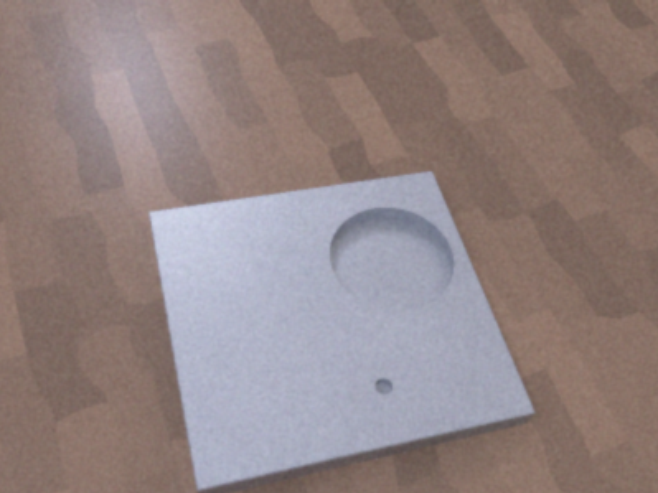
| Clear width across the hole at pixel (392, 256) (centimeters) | 5.4 |
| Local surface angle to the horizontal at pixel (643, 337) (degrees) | 0 |
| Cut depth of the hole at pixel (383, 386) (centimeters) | 0.4 |
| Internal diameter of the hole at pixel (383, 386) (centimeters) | 0.7 |
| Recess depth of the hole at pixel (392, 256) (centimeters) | 0.7 |
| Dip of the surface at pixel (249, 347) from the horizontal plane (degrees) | 0 |
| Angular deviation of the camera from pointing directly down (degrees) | 36 |
